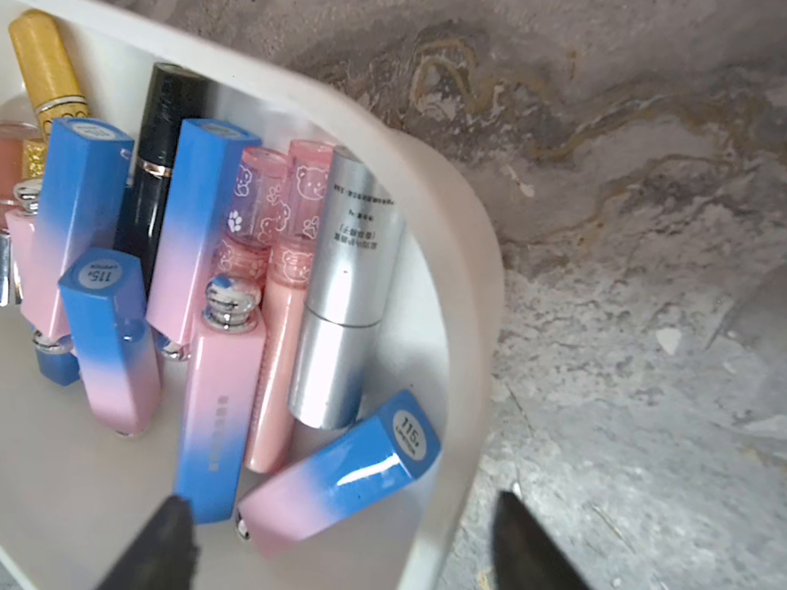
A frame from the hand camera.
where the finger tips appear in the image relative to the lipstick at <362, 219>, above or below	below
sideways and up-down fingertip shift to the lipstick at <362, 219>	right by 0.2 cm, up by 2.6 cm
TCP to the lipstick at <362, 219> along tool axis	6.3 cm
